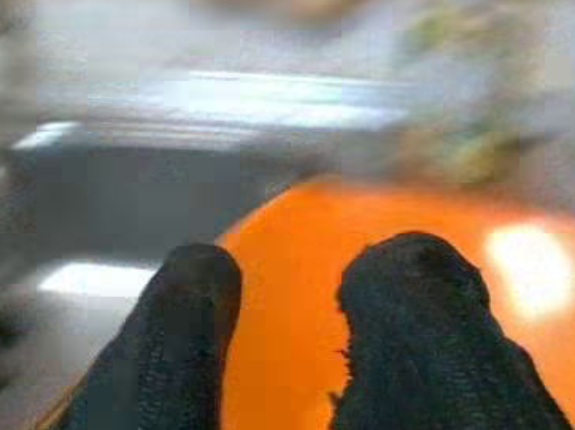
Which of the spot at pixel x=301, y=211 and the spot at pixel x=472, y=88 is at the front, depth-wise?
The spot at pixel x=301, y=211.
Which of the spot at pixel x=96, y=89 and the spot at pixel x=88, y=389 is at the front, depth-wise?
The spot at pixel x=88, y=389.
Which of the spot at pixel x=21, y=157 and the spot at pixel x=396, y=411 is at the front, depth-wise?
The spot at pixel x=396, y=411.
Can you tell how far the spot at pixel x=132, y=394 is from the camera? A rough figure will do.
Approximately 0.06 meters.
